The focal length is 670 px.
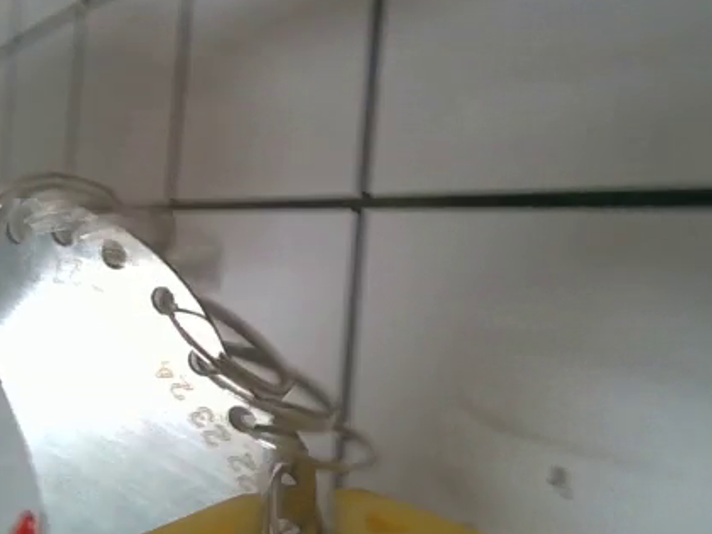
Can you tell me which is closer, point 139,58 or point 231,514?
point 231,514

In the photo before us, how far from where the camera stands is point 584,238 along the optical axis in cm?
14.0

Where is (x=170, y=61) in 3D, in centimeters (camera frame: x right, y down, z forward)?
(-7.3, -8.0, 25.7)

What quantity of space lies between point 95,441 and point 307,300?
9.2 centimetres

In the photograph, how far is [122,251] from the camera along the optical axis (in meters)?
0.104

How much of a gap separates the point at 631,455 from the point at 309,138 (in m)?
0.119

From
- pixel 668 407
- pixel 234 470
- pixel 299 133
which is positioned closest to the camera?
pixel 234 470

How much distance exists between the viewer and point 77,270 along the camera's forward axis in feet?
0.344

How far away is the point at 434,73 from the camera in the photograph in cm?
16.8

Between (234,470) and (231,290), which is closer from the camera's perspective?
(234,470)

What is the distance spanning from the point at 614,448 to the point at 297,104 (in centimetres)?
12.8

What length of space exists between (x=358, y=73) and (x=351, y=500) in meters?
0.131

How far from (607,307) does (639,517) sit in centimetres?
4.0

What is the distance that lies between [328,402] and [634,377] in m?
0.083

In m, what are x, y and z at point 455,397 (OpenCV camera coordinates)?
(0.023, 0.030, 0.158)

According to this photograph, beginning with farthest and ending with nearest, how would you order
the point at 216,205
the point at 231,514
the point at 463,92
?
the point at 216,205 → the point at 463,92 → the point at 231,514

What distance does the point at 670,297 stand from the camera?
128 millimetres

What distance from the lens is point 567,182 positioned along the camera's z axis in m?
0.143

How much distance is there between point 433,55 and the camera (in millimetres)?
169

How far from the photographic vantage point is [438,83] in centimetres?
16.7

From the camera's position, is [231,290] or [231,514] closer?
[231,514]

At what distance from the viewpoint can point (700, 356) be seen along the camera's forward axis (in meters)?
0.124

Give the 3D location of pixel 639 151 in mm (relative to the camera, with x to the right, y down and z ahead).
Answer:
(54, -22, 133)
